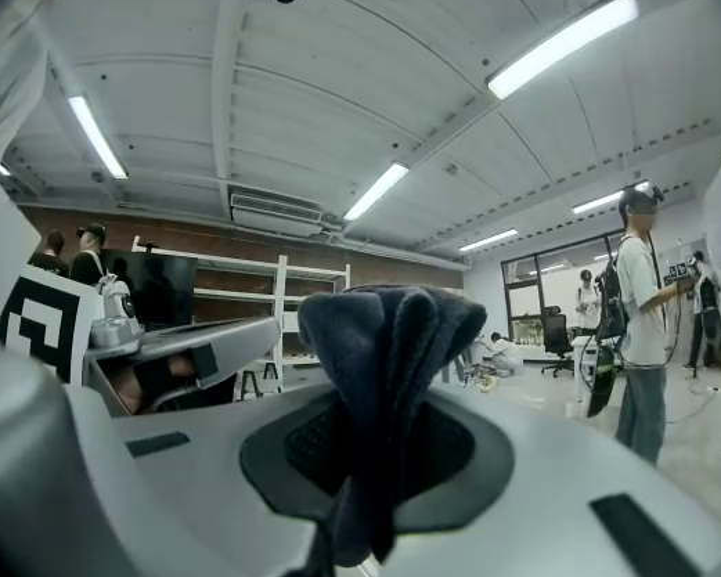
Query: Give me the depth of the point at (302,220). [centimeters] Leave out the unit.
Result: 302
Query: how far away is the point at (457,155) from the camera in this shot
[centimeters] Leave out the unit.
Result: 195
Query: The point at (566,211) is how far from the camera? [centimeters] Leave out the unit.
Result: 263
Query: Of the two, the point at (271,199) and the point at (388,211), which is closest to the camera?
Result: point at (271,199)
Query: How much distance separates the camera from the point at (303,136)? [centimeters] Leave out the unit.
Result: 181
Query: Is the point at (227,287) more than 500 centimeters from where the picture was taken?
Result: no
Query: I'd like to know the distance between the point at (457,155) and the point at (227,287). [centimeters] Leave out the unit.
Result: 361
